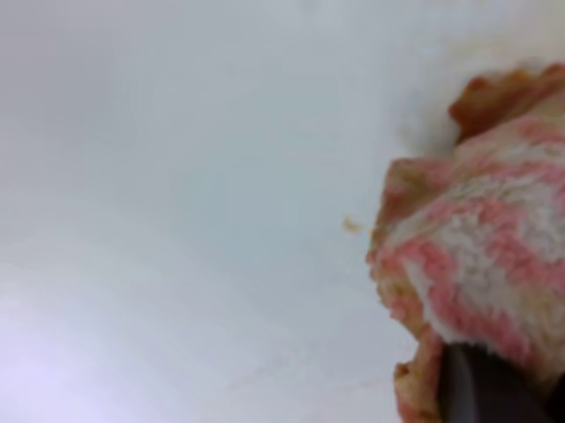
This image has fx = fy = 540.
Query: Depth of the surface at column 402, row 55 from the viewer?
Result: Approximately 177mm.
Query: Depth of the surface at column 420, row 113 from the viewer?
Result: Somewhere near 179mm.
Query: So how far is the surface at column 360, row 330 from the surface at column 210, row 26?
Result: Roughly 117mm.
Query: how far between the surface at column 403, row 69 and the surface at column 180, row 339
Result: The distance is about 124mm.
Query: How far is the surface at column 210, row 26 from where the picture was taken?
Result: Estimated at 183mm.
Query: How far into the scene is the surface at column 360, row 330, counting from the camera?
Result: About 191mm.
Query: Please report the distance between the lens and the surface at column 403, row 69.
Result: Looks like 177mm.
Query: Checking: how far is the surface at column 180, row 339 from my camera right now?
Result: Roughly 200mm from the viewpoint.
